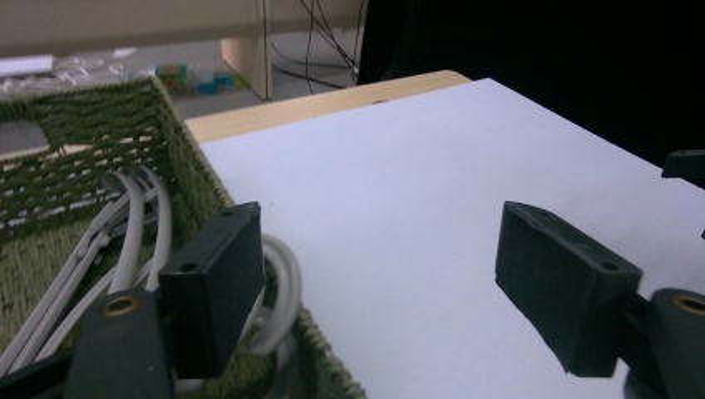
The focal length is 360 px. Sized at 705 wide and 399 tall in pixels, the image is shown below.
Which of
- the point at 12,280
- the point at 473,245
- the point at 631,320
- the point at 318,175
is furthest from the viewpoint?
the point at 318,175

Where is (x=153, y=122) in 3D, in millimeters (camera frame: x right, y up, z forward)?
(-183, 72, 331)

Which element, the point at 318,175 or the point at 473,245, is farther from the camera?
the point at 318,175

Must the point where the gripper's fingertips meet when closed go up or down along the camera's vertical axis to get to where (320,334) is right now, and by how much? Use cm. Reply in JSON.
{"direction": "down", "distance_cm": 5.3}

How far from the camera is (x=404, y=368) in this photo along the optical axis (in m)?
0.28

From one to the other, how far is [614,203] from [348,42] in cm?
173.9

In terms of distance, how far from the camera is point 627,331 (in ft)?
0.22

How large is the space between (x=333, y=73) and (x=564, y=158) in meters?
1.72

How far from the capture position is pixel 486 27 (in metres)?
1.18

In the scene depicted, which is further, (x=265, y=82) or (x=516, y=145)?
(x=265, y=82)

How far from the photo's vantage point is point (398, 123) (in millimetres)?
546

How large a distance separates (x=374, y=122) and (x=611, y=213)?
33.2cm

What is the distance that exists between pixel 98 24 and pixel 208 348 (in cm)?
161.9

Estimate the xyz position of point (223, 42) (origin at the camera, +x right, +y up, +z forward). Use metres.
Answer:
(-0.741, 0.905, 2.063)

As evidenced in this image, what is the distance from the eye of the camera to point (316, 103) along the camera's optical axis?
1.944 feet

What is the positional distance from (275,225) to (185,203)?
0.298ft

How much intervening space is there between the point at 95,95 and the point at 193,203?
116 millimetres

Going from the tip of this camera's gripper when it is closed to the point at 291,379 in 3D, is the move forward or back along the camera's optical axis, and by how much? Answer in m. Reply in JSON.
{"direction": "forward", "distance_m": 0.068}

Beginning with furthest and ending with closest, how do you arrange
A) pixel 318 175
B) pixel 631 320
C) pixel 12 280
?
pixel 318 175 > pixel 12 280 > pixel 631 320

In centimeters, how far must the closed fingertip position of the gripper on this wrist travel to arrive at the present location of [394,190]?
31.9

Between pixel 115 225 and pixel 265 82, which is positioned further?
pixel 265 82

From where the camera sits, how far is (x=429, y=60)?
146.7 cm

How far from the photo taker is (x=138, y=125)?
326mm

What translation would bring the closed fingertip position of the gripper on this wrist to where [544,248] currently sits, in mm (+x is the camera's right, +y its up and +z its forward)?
(34, -4, -31)

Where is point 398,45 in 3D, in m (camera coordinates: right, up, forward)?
(0.189, 0.639, 1.492)

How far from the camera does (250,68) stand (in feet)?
6.07

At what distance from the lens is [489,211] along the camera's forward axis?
423mm
